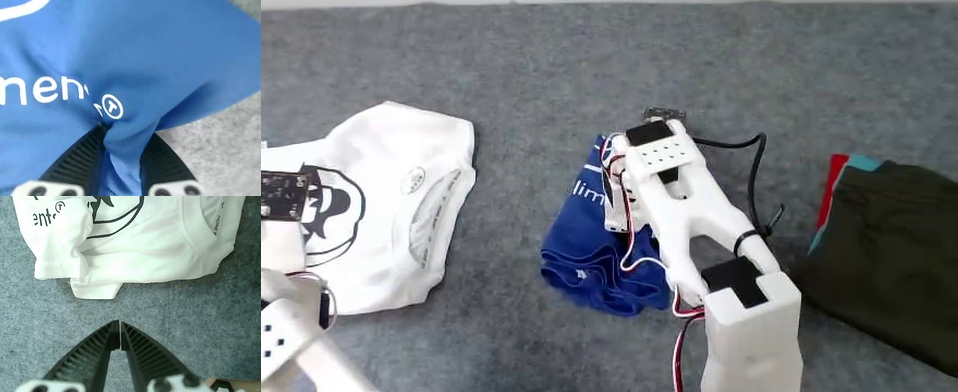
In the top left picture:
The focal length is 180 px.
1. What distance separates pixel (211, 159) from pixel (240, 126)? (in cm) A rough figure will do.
Roughly 4 centimetres.
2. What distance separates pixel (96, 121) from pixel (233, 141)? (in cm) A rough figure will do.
Roughly 10 centimetres.
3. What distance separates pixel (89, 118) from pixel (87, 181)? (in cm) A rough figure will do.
Roughly 5 centimetres.
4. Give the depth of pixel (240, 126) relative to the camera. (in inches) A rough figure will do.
It's about 5 inches away.
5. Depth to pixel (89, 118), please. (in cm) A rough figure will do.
Roughly 12 centimetres.
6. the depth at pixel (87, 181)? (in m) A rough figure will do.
That's 0.08 metres.
